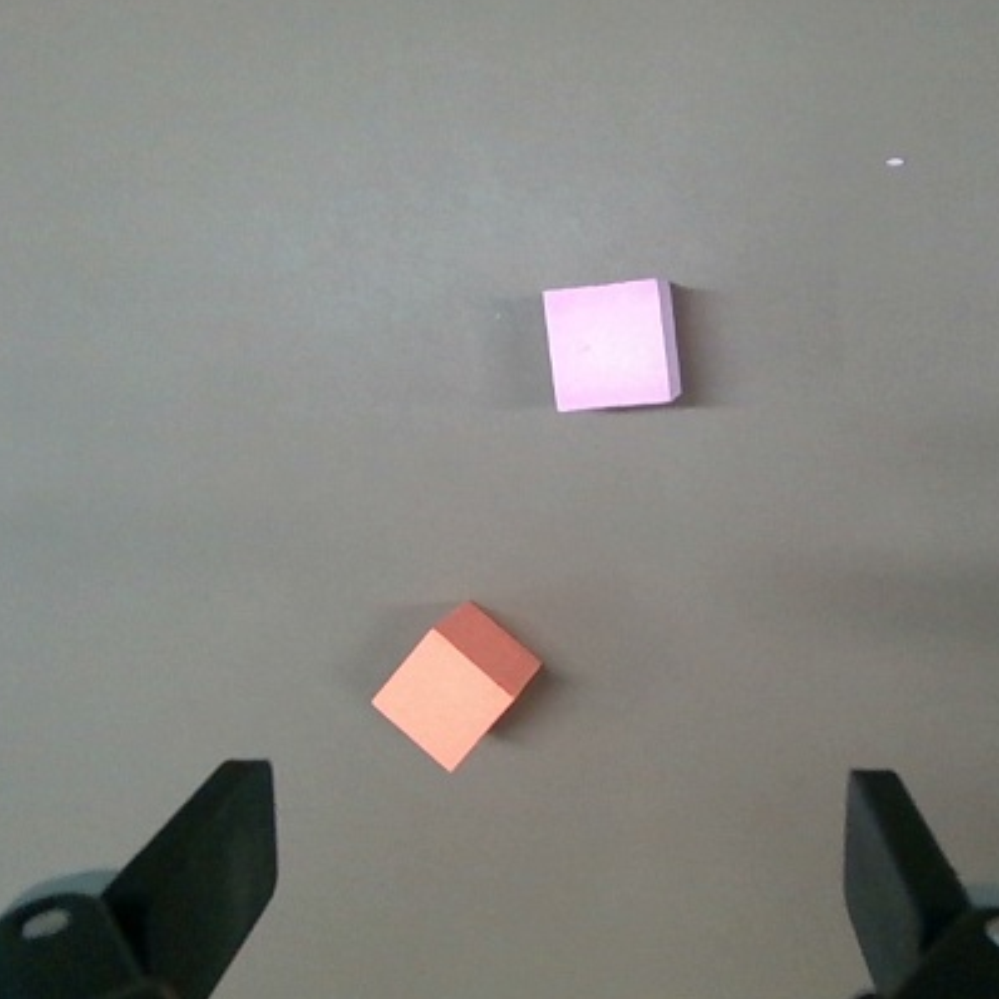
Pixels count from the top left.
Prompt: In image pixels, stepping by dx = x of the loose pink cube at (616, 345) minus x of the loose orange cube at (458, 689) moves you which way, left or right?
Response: Right

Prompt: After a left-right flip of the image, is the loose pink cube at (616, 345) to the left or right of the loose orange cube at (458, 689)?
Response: Left

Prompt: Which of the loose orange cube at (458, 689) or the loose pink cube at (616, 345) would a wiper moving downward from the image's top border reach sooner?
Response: The loose pink cube

